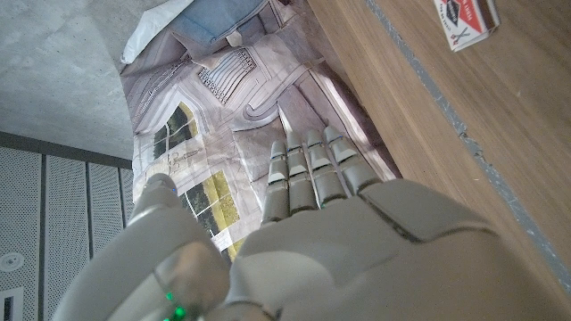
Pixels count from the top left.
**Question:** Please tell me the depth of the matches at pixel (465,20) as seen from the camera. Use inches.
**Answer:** About 6 inches.

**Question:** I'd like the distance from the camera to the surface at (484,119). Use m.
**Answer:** About 0.19 metres.

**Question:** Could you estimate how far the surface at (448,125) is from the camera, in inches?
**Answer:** About 10 inches.

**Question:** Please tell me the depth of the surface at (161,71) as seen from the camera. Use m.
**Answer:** About 0.80 metres.

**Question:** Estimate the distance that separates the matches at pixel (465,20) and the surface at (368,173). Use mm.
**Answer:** About 154 millimetres.

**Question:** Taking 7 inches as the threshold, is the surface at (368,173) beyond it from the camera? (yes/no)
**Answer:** No.

